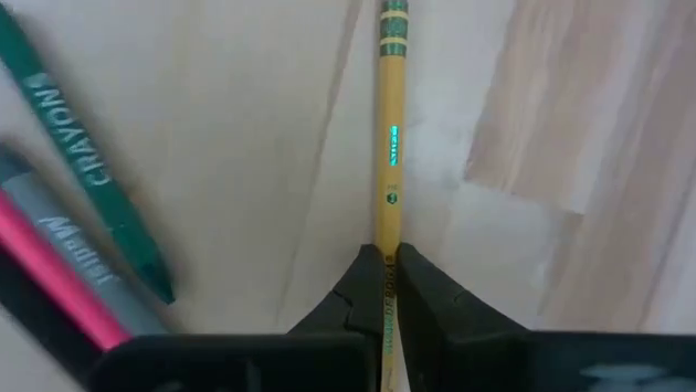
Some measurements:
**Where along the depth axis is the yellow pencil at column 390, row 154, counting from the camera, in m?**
It's roughly 0.098m from the lens.

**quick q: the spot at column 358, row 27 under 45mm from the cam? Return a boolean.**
False

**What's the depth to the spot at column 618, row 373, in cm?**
It's roughly 3.6cm from the lens.

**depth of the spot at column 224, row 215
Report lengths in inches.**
Maybe 4.0in.

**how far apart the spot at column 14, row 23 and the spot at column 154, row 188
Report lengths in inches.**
~2.0in

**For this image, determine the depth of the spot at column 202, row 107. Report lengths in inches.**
It's about 3.8in away.

